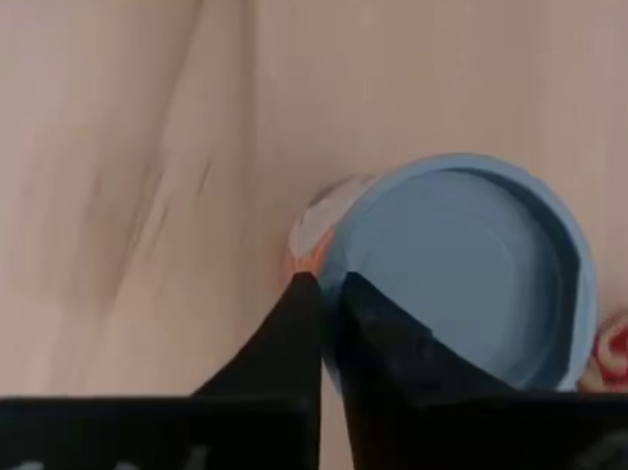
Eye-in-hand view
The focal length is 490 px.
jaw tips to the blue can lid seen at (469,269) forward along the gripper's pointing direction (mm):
6
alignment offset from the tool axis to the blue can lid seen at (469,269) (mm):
right: 33 / up: 2
